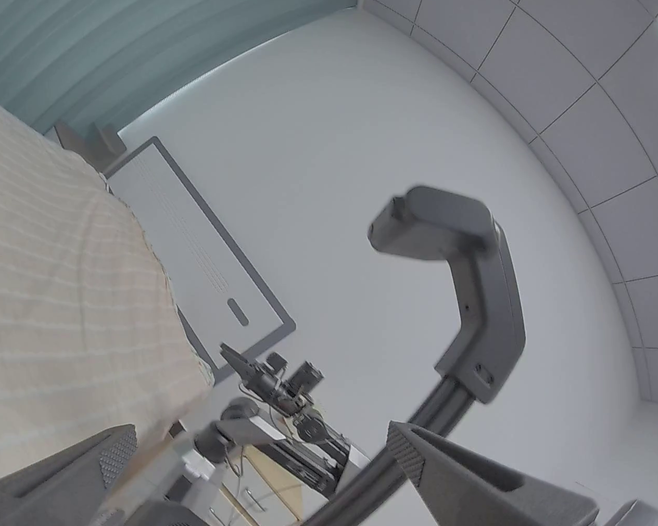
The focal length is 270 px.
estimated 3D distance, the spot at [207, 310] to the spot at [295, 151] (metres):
0.99
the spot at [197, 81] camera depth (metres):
1.58
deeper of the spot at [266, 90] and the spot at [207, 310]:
spot at [266, 90]
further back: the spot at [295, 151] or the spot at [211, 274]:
spot at [295, 151]
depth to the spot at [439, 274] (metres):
1.38
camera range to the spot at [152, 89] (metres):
1.42
